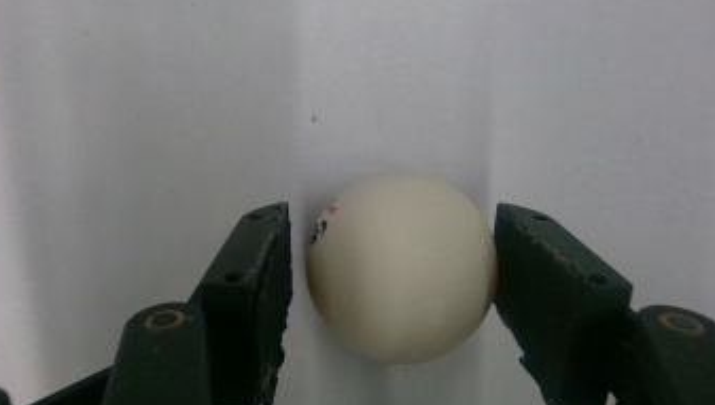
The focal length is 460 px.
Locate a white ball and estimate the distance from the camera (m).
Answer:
(402, 268), 0.077 m

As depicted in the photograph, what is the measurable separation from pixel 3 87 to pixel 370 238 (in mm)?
108

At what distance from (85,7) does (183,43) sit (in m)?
0.03

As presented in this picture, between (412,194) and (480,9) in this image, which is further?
(480,9)

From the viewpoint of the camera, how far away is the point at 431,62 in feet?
0.37

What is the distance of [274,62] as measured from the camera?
0.376 feet

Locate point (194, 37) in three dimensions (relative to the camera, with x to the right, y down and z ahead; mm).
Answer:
(-41, -41, 114)

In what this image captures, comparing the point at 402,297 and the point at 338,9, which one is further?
the point at 338,9

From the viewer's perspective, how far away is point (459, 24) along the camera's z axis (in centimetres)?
11.2

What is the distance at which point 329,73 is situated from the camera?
0.12m

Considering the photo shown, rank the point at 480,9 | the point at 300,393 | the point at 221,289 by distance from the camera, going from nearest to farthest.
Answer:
the point at 221,289
the point at 480,9
the point at 300,393

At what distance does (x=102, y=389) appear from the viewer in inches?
2.50

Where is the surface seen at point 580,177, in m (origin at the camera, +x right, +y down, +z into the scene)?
(0.057, -0.007, 0.119)

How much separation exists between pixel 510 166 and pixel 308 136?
52mm

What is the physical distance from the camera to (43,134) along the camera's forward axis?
0.394ft

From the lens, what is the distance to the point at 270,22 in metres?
0.11

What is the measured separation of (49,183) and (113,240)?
0.074ft

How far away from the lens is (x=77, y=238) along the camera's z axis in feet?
0.41
